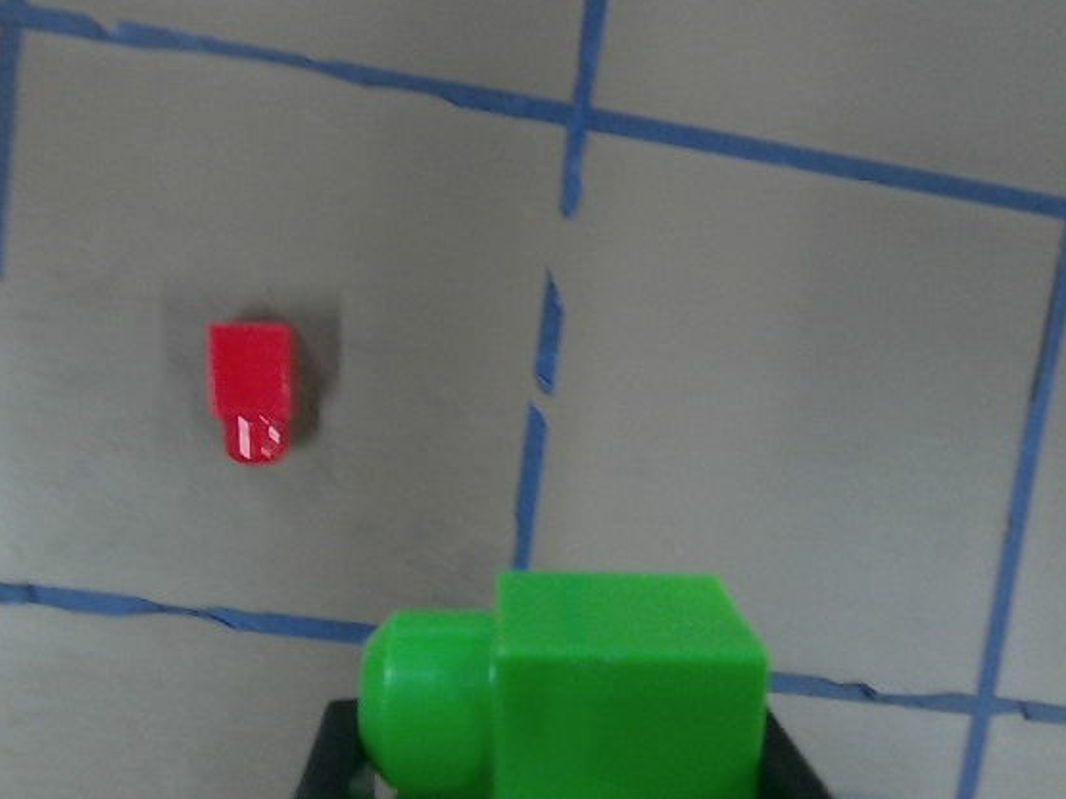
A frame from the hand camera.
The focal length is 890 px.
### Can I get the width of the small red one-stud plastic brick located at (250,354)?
around 0.03 metres

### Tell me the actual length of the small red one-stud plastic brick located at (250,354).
around 0.06 metres

